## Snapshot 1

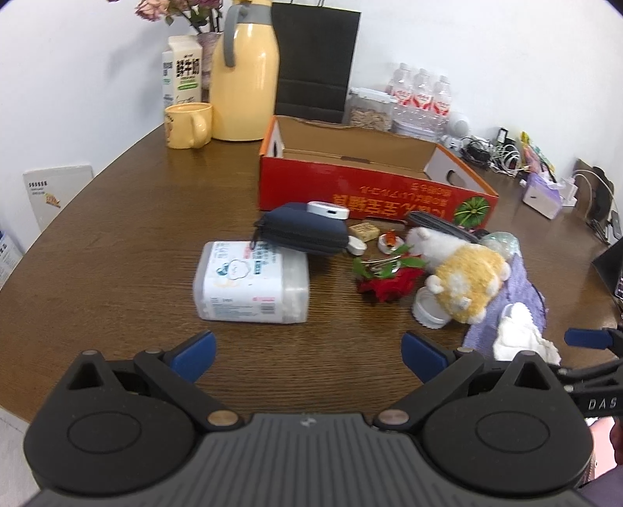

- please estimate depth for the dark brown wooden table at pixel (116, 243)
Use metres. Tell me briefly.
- Around 0.273 meters.
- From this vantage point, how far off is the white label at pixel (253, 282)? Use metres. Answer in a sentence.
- I'd say 0.200 meters.
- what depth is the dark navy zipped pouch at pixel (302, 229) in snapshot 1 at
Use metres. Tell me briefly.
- Roughly 0.213 meters.
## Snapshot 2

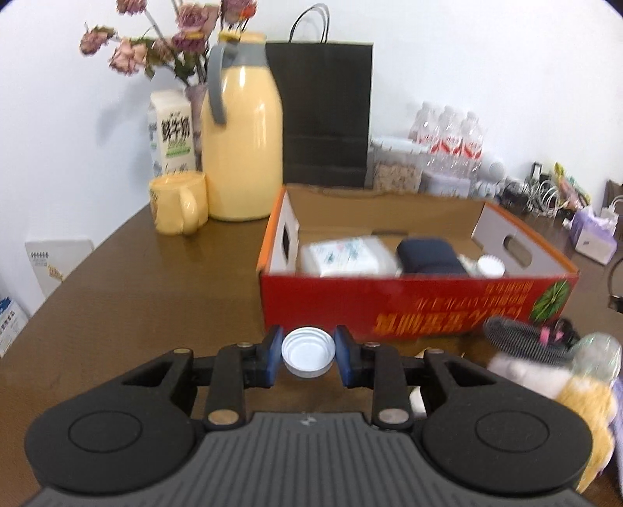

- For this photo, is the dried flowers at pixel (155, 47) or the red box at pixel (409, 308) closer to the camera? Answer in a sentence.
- The closer one is the red box.
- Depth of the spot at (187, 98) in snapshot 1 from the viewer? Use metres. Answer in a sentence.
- The camera is 0.553 meters from the spot at (187, 98) in snapshot 1.
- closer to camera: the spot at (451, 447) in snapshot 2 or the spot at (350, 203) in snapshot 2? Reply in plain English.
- The spot at (451, 447) in snapshot 2, by the look of it.
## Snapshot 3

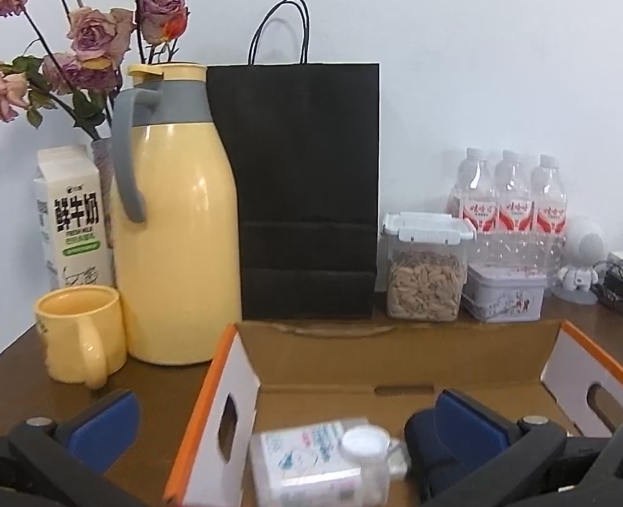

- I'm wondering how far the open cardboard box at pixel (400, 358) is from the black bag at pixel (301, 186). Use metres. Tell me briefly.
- About 0.258 meters, straight-line.
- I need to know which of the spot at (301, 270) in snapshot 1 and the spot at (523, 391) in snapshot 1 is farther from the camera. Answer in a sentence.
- The spot at (301, 270) in snapshot 1 sits farther back.
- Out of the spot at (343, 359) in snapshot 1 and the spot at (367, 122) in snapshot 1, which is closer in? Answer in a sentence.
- The spot at (343, 359) in snapshot 1 is closer to the camera.
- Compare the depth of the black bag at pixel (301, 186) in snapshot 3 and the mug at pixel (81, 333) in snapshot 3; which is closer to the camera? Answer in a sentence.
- Pretty sure it's the mug.
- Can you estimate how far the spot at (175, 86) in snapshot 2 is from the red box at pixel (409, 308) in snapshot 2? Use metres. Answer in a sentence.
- The distance is about 0.703 meters.
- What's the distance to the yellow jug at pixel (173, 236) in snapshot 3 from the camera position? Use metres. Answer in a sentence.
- The yellow jug at pixel (173, 236) in snapshot 3 sits about 0.440 meters away.
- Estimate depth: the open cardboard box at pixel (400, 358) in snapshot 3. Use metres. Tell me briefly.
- Approximately 0.421 meters.
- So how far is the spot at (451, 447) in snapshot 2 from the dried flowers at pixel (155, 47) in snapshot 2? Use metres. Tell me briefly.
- roughly 0.688 meters
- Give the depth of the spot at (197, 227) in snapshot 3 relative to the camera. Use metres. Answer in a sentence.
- I'd say 0.450 meters.
